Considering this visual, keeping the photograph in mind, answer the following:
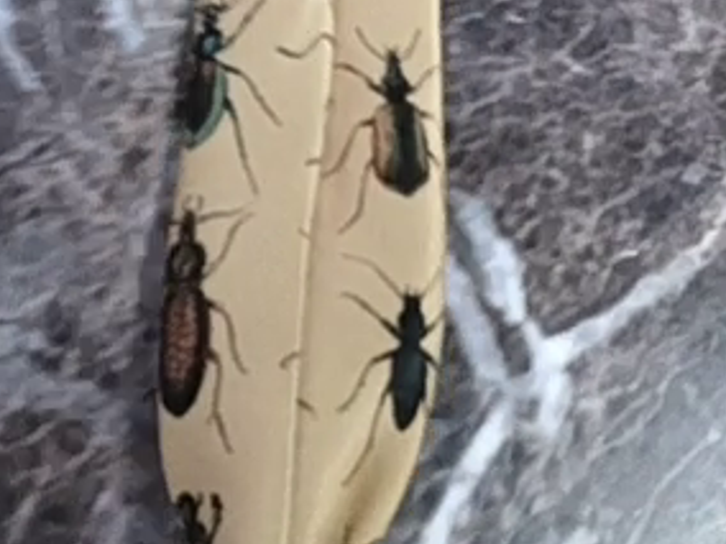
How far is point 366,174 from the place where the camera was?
0.364 feet

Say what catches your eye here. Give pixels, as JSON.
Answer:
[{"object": "tie", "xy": [300, 159]}]

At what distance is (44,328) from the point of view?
10.8 centimetres

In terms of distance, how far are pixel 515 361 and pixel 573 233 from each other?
19 mm

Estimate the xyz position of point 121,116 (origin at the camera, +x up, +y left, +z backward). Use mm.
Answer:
(21, 32, -113)

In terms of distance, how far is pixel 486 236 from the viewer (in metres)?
0.117

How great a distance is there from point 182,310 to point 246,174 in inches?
0.74

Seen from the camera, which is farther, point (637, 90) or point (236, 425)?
point (637, 90)

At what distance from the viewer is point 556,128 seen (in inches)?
4.74

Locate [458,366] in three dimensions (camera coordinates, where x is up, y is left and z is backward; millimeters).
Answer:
(-12, -12, -114)

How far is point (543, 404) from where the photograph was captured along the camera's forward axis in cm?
11.4

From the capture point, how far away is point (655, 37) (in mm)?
125

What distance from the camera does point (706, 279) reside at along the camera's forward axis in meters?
0.120

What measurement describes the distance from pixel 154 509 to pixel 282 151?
0.048m

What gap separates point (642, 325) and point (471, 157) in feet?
0.109

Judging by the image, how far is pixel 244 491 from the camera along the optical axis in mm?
100
